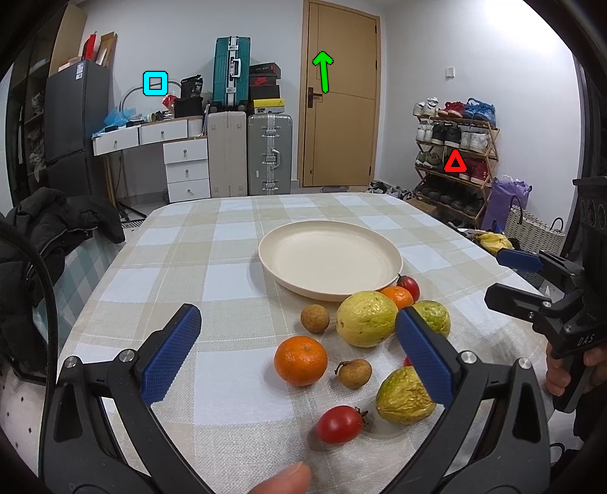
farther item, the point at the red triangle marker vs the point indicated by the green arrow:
The point indicated by the green arrow.
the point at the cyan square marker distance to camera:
1762 millimeters.
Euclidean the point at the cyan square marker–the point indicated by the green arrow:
2059 millimeters.
